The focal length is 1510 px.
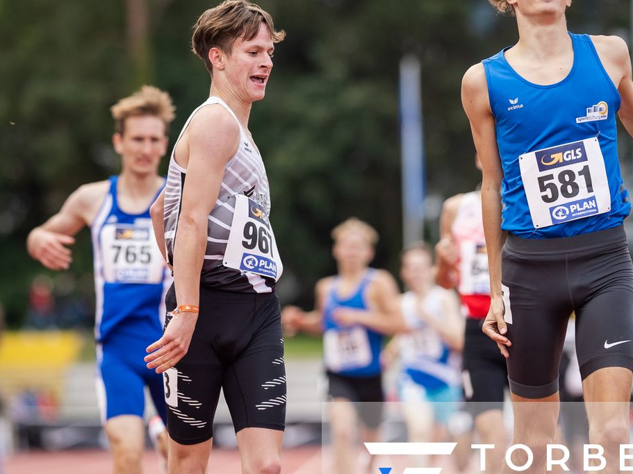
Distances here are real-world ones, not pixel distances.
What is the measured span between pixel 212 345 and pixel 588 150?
5.18ft

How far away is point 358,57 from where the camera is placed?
179ft

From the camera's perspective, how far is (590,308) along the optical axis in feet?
18.2

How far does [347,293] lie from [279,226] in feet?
125

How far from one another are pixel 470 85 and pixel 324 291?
669 centimetres

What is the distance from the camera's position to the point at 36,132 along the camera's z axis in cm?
5019

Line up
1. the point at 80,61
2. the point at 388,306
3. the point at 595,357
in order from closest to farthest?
1. the point at 595,357
2. the point at 388,306
3. the point at 80,61

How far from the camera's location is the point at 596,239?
221 inches

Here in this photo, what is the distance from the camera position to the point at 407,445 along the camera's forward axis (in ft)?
24.7

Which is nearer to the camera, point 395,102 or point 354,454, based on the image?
point 354,454

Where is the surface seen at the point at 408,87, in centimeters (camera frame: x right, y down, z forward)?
(269, -437, 4433)

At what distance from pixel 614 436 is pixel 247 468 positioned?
1.36 meters

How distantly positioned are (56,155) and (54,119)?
117 centimetres

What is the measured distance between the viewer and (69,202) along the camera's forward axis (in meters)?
7.62

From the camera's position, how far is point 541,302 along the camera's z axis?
5.66 m

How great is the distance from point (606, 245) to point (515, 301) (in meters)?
0.40

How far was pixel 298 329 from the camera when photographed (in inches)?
449

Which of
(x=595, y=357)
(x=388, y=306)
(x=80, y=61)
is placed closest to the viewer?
(x=595, y=357)

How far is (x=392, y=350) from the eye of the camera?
1635cm

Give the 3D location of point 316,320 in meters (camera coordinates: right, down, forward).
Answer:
(0.00, 0.64, 11.54)

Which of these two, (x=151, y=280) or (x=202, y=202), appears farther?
(x=151, y=280)

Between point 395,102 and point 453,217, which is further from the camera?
point 395,102

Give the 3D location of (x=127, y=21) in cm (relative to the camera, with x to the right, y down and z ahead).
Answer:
(-597, -680, 4817)
